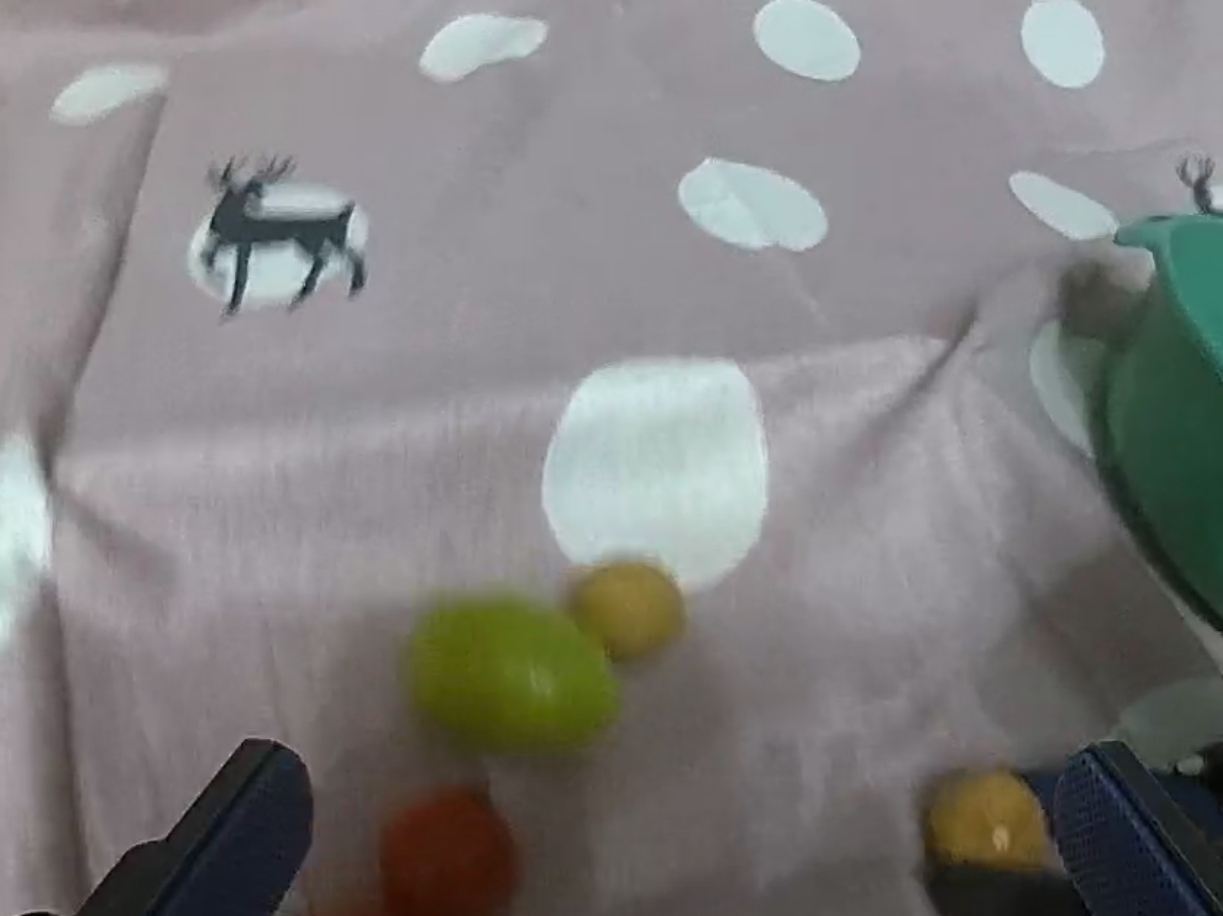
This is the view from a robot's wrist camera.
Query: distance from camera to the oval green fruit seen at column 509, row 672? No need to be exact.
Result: 0.18 metres.
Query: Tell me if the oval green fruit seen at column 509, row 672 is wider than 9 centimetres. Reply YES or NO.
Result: NO.
